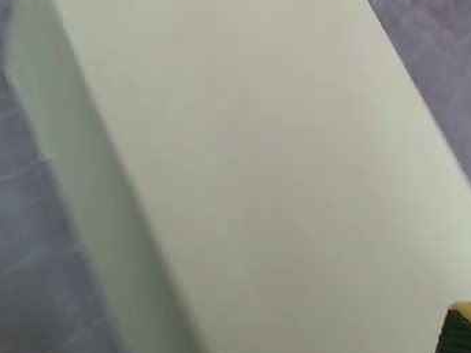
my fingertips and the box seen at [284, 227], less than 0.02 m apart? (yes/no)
no
